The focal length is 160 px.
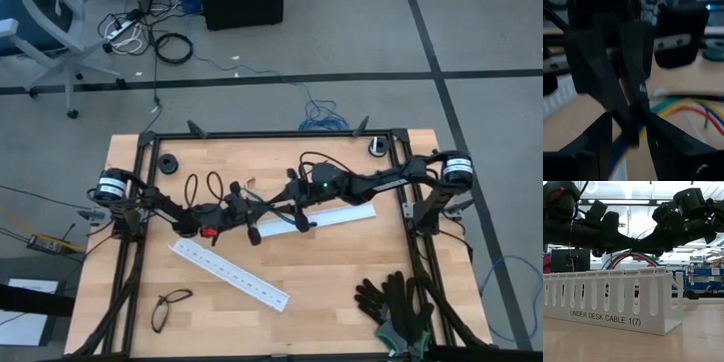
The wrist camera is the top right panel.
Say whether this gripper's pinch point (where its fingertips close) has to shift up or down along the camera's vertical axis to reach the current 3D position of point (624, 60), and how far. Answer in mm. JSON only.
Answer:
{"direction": "up", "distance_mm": 42}

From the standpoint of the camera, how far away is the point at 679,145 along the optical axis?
66 millimetres

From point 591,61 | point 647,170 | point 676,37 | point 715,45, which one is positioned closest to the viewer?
point 591,61

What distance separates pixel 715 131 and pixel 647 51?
0.192 m

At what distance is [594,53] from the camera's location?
0.419 feet

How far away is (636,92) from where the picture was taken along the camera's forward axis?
12.1 centimetres

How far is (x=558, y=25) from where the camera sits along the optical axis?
1.558ft

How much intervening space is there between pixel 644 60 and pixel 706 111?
202 mm

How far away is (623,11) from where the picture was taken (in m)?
0.159

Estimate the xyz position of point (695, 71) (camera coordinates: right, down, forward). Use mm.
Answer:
(145, -46, 413)

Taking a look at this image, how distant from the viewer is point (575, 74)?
147mm

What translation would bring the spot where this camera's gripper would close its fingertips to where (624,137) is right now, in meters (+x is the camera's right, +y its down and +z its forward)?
(-0.002, 0.013, 0.003)

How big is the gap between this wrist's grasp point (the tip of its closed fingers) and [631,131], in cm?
1.0

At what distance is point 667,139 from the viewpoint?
72 mm

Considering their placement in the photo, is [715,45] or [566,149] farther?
[715,45]

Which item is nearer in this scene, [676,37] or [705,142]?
[676,37]

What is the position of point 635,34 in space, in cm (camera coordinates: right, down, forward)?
(0.1, -4.9, 14.3)

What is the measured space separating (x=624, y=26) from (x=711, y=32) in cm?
50.6

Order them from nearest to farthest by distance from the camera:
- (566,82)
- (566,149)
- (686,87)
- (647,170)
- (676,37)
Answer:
1. (566,149)
2. (676,37)
3. (647,170)
4. (566,82)
5. (686,87)

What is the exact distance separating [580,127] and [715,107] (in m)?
0.244

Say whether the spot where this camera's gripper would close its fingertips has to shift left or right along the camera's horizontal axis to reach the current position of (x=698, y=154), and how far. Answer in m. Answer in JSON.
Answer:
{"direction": "right", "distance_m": 0.026}

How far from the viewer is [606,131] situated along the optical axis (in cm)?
7.8

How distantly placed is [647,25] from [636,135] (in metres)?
0.098

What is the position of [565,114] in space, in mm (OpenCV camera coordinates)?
(-124, 43, 286)

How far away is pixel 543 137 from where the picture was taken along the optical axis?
0.243 m

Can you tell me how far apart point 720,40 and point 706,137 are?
32.4 cm

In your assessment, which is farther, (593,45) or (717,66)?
(717,66)
